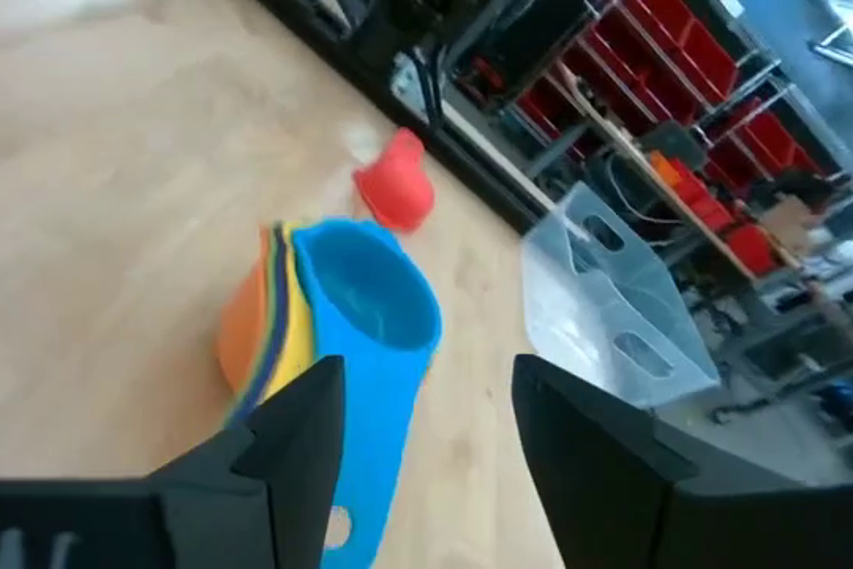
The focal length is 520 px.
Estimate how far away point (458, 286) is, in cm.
37.9
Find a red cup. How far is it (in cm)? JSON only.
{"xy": [397, 187], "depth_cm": 36.1}
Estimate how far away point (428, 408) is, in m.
0.276
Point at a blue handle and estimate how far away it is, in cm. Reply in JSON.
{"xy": [364, 459], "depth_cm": 15.7}
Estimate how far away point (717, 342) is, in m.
3.238
